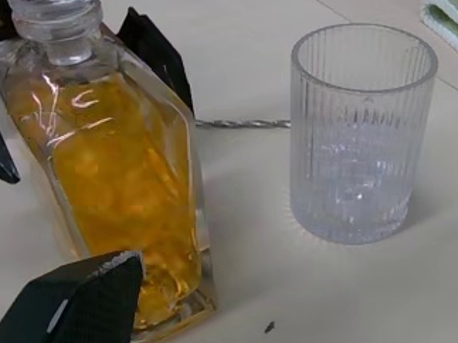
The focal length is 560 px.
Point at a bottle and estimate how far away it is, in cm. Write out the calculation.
Position in the image: (107, 132)
Edges: (44, 170), (183, 104)
Size in the image = sqrt((183 - 44)^2 + (170 - 104)^2) = 154 px
Physical size: about 5.5 cm
Distance from the camera = focal length * physical size / size in the image = 560 * 5.5 / 154 = 20.0 cm
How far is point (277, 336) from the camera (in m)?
0.257
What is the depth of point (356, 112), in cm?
24.5
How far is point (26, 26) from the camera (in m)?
0.195
